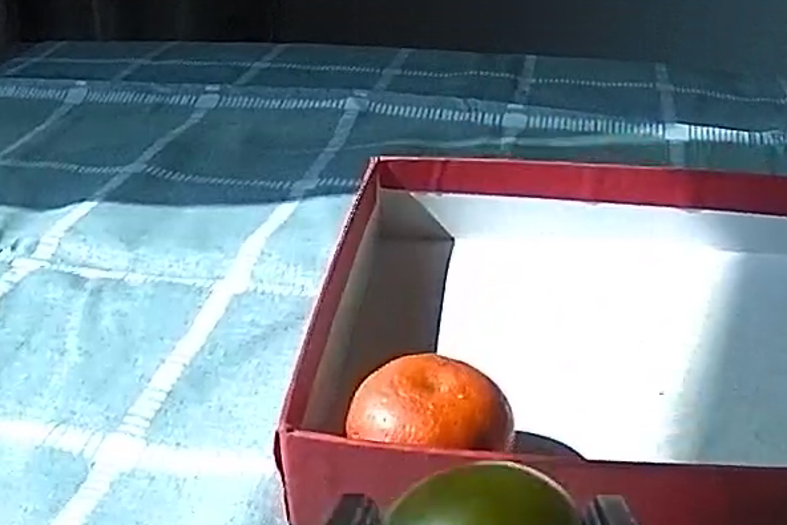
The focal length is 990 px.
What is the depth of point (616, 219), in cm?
40.7
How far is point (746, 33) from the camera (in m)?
1.21
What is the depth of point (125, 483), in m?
0.27
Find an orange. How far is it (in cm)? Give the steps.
Pixel: (414, 402)
Edges: (355, 393), (509, 407)
Span in the image = √((509 - 355)² + (407 - 393)²) = 155 px
Real span ≈ 4.0 cm
Distance = focal length · real span / span in the image = 990 · 4.0 / 155 = 25.5 cm
